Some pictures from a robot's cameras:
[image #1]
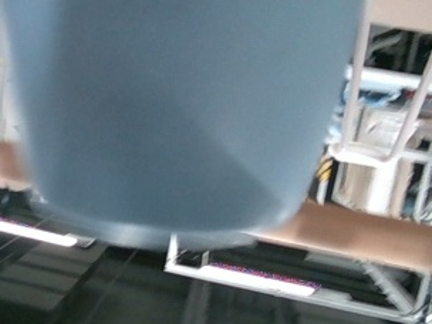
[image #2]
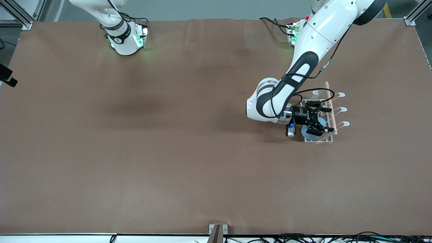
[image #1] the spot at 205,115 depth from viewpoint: 11.2 centimeters.
